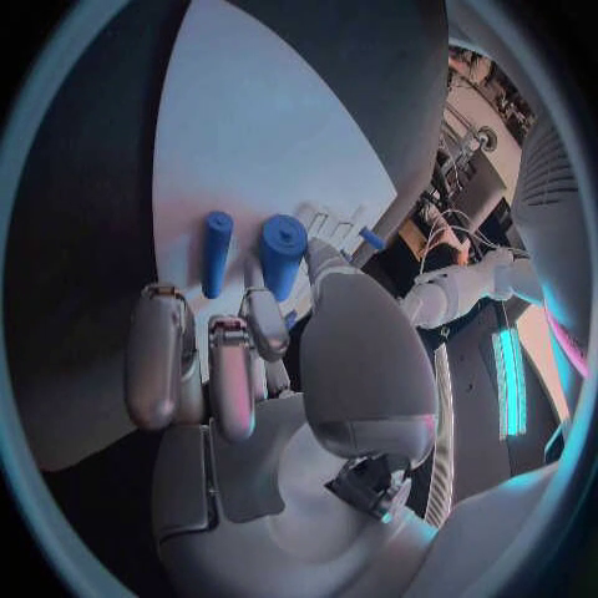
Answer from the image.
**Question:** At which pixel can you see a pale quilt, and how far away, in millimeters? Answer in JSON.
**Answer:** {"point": null, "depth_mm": null}

